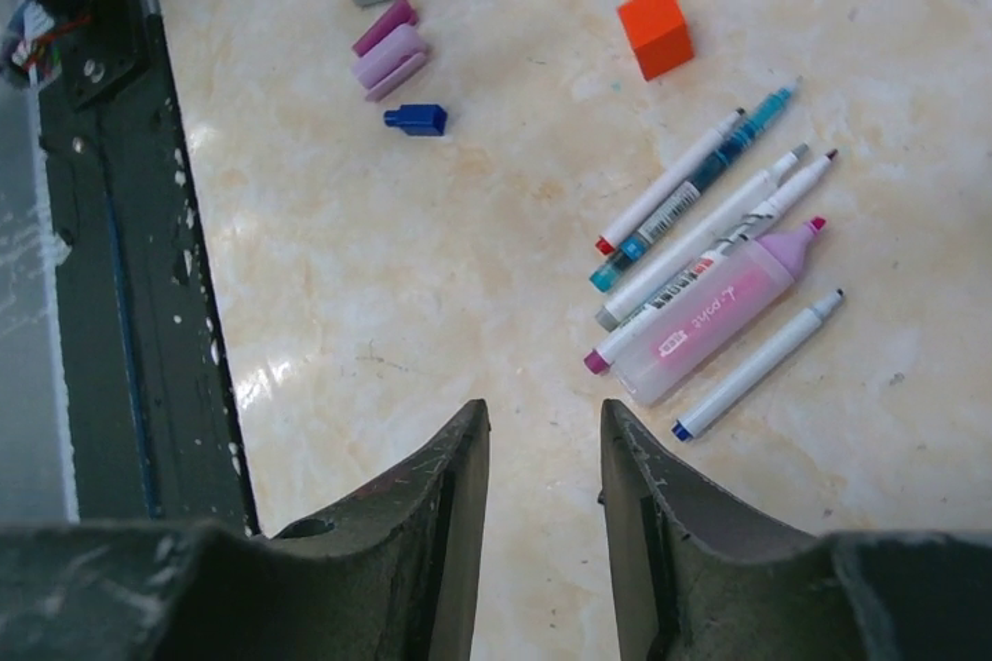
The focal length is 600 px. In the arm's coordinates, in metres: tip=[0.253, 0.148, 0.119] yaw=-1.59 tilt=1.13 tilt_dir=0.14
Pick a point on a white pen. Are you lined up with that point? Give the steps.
White pen: pixel (692, 423)
Going straight down, the gripper lands at: (630, 440)
Gap right in the picture ≈ 0.026 m
Gap up in the picture ≈ 0.005 m
Picture right, in the arm's axes = (cos(yaw), sin(yaw)) = (cos(-1.59), sin(-1.59)) = (-0.019, -1.000)
Picture up, in the arm's axes = (-sin(yaw), cos(yaw)) = (1.000, -0.019)
Move = gap right * picture right + gap up * picture up = 0.026 * (-0.019, -1.000) + 0.005 * (1.000, -0.019) = (0.005, -0.026) m
New position = tip + move = (0.253, 0.148) + (0.005, -0.026) = (0.258, 0.122) m
Length of the move = sqrt(0.005^2 + (-0.026)^2) = 0.026 m
Lined up (within 0.02 m)? 0.026 >= 0.02, so no
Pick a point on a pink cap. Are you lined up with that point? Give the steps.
Pink cap: pixel (595, 361)
Going straight down, the gripper lands at: (630, 440)
Gap right in the picture ≈ -0.013 m
Gap up in the picture ≈ 0.033 m
Picture right, in the arm's axes = (cos(yaw), sin(yaw)) = (cos(-1.59), sin(-1.59)) = (-0.019, -1.000)
Picture up, in the arm's axes = (-sin(yaw), cos(yaw)) = (1.000, -0.019)
Move = gap right * picture right + gap up * picture up = -0.013 * (-0.019, -1.000) + 0.033 * (1.000, -0.019) = (0.033, 0.012) m
New position = tip + move = (0.253, 0.148) + (0.033, 0.012) = (0.286, 0.160) m
Length of the move = sqrt(0.033^2 + 0.012^2) = 0.035 m
Lined up (within 0.02 m)? 0.035 >= 0.02, so no
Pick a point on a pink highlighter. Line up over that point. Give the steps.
Pink highlighter: pixel (752, 276)
Going straight down, the gripper lands at: (630, 440)
Gap right in the picture ≈ 0.054 m
Gap up in the picture ≈ 0.061 m
Picture right, in the arm's axes = (cos(yaw), sin(yaw)) = (cos(-1.59), sin(-1.59)) = (-0.019, -1.000)
Picture up, in the arm's axes = (-sin(yaw), cos(yaw)) = (1.000, -0.019)
Move = gap right * picture right + gap up * picture up = 0.054 * (-0.019, -1.000) + 0.061 * (1.000, -0.019) = (0.060, -0.055) m
New position = tip + move = (0.253, 0.148) + (0.060, -0.055) = (0.313, 0.093) m
Length of the move = sqrt(0.060^2 + (-0.055)^2) = 0.081 m
Lined up to begin with (within 0.02 m)? 0.081 >= 0.02, so no
